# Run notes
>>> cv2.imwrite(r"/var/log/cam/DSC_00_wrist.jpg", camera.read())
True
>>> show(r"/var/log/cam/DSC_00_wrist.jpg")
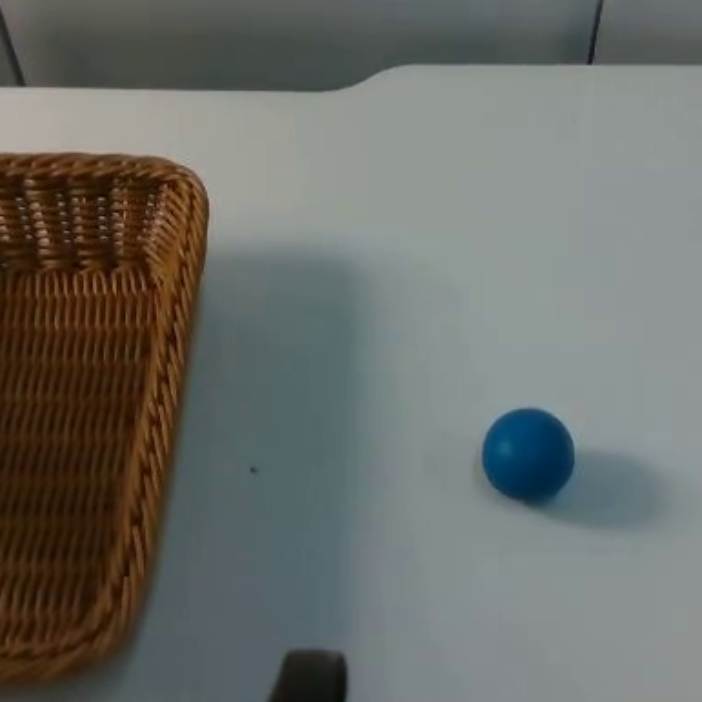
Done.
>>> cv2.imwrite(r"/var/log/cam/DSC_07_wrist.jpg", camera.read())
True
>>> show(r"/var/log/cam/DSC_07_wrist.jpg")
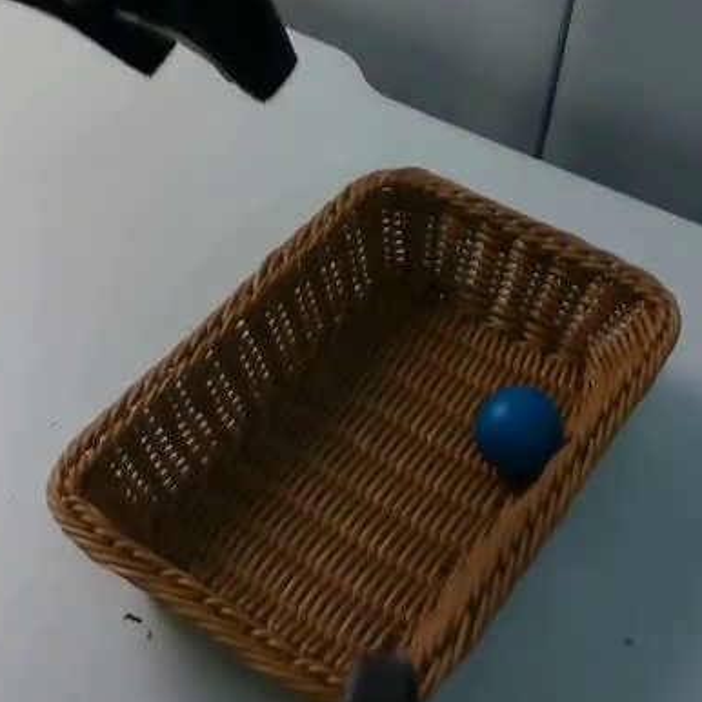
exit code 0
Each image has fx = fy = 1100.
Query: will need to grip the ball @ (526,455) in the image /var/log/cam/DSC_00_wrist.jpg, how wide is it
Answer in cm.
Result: 4.3 cm
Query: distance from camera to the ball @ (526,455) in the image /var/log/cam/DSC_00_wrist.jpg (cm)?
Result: 50.0 cm
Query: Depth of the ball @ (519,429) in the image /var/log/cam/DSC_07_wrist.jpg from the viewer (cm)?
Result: 53.2 cm
